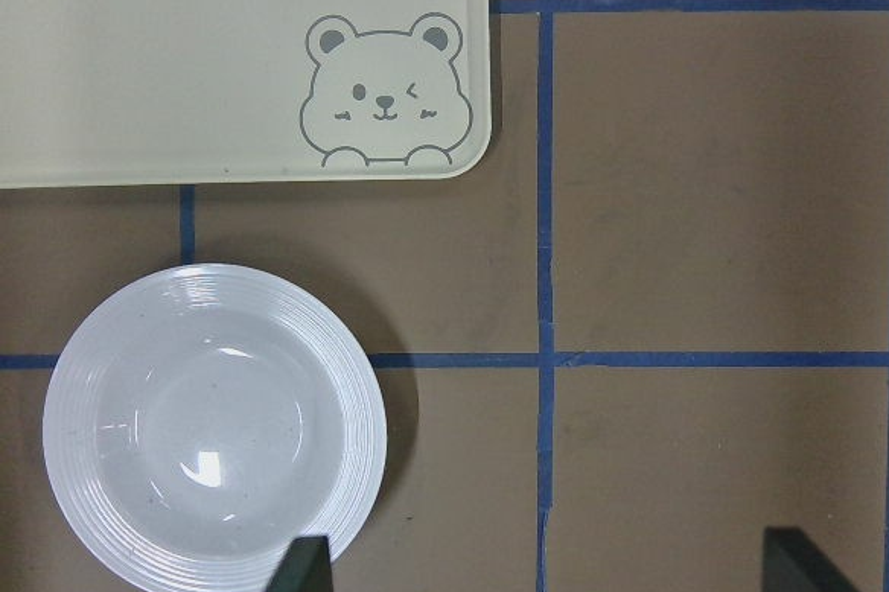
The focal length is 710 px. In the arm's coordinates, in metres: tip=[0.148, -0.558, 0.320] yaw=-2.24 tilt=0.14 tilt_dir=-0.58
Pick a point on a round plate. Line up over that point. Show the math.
Round plate: at (215, 417)
Spot straight below the gripper: (517, 390)
Error right in the image ≈ -0.205 m
Error up in the image ≈ -0.013 m
Image right, in the arm's axes = (cos(yaw), sin(yaw)) = (cos(-2.24), sin(-2.24)) = (-0.620, -0.784)
Image up, in the arm's axes = (-sin(yaw), cos(yaw)) = (0.784, -0.620)
Move = error right · image right + error up · image up = -0.205 · (-0.620, -0.784) + (-0.013) · (0.784, -0.620) = (0.117, 0.169) m
New position = tip + move = (0.148, -0.558) + (0.117, 0.169) = (0.265, -0.389) m
Distance to move = √(0.117² + 0.169²) = 0.206 m
Already lined up (within 0.02 m)? 0.206 ≥ 0.02, so no
